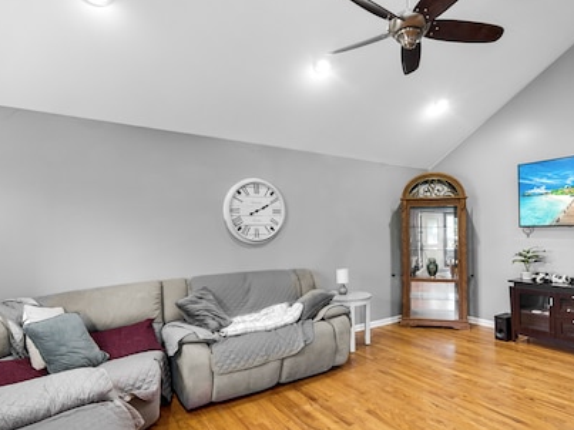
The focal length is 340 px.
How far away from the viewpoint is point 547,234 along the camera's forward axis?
368 cm

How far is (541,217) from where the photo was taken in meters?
3.66

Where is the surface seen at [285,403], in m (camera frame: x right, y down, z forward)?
(0.02, 1.51, 2.71)

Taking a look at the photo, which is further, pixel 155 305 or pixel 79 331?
pixel 155 305

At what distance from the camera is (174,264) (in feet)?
11.7

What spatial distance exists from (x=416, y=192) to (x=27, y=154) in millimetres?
4219

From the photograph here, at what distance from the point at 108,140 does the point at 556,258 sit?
4.94 meters

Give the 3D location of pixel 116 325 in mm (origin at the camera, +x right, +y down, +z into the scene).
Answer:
(-1334, 906, 3020)

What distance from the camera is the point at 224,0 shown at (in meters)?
2.61

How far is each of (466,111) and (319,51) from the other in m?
2.34

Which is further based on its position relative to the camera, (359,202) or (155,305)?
(359,202)

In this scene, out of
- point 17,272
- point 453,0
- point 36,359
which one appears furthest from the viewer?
point 17,272

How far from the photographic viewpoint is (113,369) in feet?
7.78

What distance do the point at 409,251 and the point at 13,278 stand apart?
4109mm

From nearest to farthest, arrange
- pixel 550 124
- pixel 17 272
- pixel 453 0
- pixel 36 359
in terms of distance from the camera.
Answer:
pixel 453 0
pixel 36 359
pixel 17 272
pixel 550 124

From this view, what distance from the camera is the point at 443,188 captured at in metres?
4.53

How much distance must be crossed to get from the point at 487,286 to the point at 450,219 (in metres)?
1.06

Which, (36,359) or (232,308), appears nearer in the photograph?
(36,359)

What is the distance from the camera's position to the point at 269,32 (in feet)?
9.36

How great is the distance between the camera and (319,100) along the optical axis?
11.8ft

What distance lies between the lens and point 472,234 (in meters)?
4.52

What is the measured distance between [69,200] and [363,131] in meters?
3.06

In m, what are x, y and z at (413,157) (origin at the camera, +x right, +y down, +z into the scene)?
(1.95, -0.86, 4.87)
